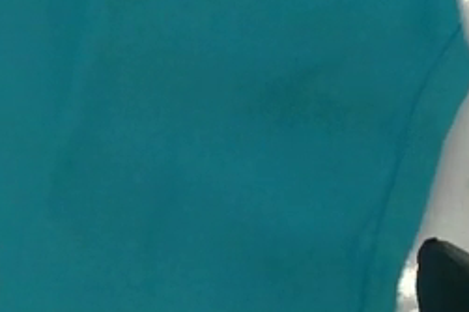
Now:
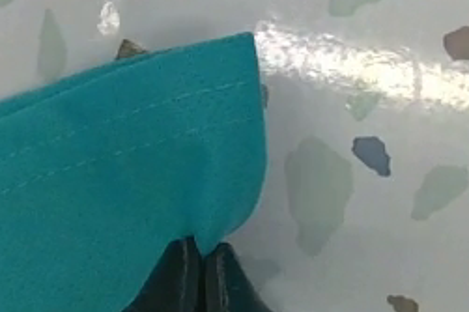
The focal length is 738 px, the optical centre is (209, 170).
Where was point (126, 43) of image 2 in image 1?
out of view
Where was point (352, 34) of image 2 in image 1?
out of view
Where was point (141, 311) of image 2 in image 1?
on the gripper
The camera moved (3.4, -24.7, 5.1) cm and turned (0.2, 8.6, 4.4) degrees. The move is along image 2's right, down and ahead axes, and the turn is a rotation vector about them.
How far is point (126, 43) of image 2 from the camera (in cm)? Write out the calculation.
In image 1: out of view, so can't triangulate
Estimated depth ≈ 16.0 cm
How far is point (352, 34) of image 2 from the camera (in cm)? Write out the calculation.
In image 1: out of view, so can't triangulate
Estimated depth ≈ 16.1 cm
